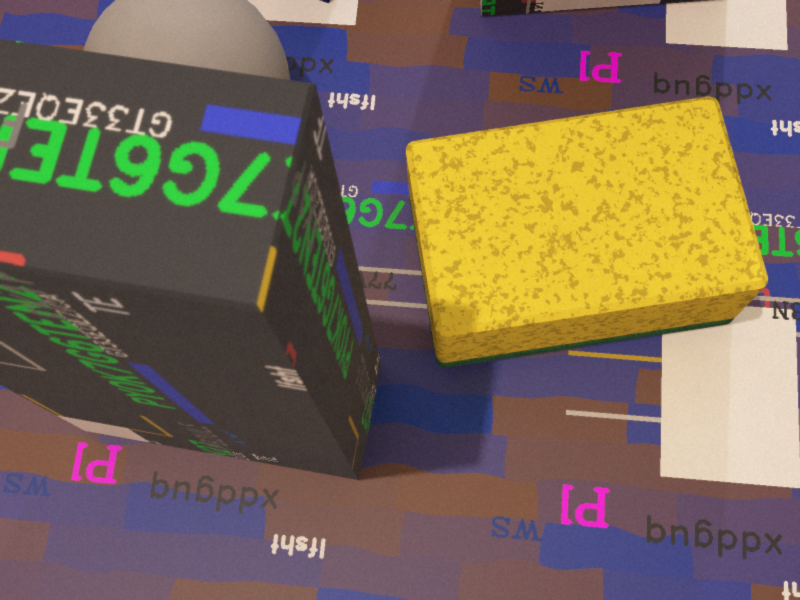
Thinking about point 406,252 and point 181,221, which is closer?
point 181,221

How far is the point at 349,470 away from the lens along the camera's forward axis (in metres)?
0.297

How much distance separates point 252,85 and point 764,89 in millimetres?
252

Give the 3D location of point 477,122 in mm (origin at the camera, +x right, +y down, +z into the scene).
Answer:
(27, -63, 353)

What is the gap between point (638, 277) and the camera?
0.955 feet

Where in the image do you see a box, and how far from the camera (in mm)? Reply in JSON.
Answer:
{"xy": [180, 259], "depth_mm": 148}

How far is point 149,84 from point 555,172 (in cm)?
16.9

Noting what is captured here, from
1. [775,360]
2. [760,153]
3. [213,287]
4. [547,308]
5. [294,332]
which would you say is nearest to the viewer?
[213,287]

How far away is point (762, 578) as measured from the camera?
30.2cm

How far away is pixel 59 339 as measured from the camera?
0.628 feet

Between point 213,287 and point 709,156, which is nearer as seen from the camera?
point 213,287

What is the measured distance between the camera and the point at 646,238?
29.5 cm

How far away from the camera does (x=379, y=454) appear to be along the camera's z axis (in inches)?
12.52

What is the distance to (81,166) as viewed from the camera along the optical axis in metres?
0.153

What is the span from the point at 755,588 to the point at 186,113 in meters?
0.233

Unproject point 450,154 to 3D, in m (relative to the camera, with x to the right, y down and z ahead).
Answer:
(0.015, -0.045, 0.306)

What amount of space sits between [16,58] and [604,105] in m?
0.237

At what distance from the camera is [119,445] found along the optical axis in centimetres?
32.2
